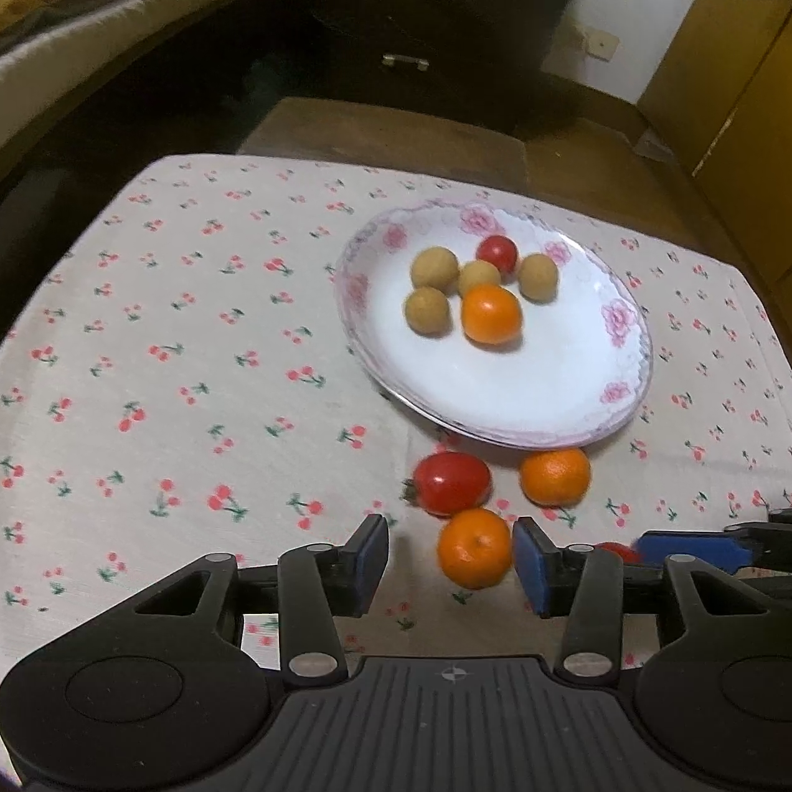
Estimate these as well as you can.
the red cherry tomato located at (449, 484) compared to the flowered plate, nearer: the red cherry tomato
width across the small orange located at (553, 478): 3 cm
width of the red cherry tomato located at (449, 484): 4 cm
